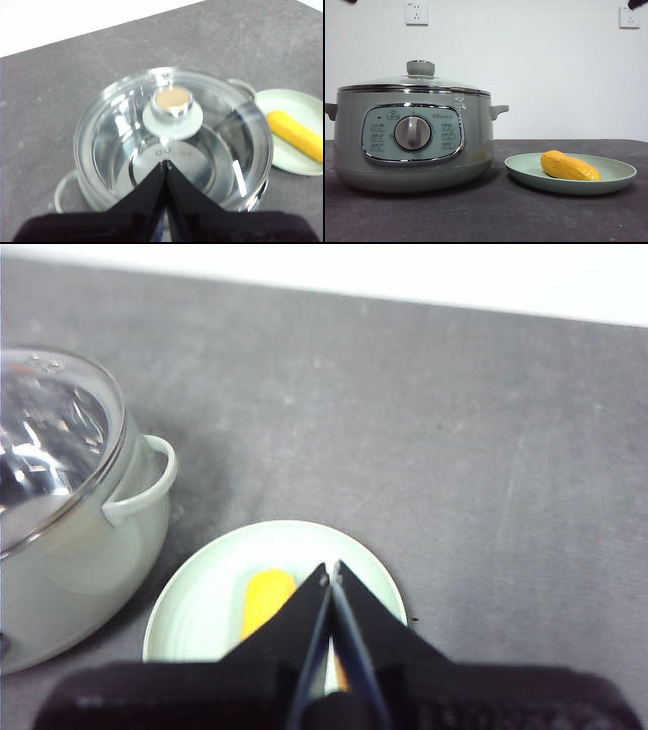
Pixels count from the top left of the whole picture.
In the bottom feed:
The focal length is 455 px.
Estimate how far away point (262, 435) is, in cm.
53.0
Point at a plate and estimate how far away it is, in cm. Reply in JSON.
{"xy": [202, 618], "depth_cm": 38.0}
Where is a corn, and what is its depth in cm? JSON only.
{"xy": [265, 599], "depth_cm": 35.2}
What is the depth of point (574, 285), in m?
0.66
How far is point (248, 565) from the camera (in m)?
0.41
